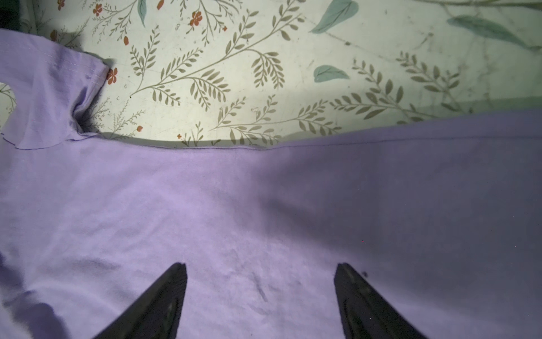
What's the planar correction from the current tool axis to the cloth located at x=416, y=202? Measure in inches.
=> It's 3.6 inches to the right and 0.8 inches up.
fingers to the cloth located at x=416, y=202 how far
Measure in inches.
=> About 3.8 inches straight-line.
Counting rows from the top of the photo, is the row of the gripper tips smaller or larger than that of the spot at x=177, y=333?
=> The row number is smaller for the gripper tips.
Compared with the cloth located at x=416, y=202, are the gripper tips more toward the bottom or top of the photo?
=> The gripper tips are closer to the bottom edge than the cloth located at x=416, y=202.
